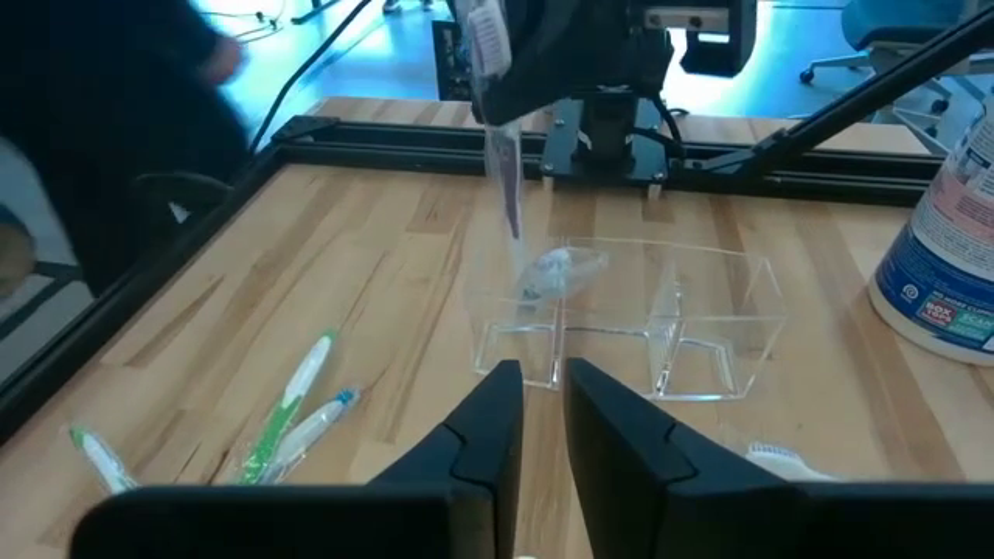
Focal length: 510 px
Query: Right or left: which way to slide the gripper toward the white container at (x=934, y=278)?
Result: right
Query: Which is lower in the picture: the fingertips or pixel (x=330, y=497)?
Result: Pixel (x=330, y=497)
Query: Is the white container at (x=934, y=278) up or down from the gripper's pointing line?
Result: down
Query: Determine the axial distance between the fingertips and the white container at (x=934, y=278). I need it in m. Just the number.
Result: 0.211
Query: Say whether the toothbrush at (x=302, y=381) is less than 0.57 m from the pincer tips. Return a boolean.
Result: True
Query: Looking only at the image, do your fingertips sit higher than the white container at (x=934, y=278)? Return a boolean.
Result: False
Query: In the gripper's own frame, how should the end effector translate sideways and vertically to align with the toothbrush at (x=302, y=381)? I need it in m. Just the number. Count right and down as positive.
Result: [-0.141, 0.117]
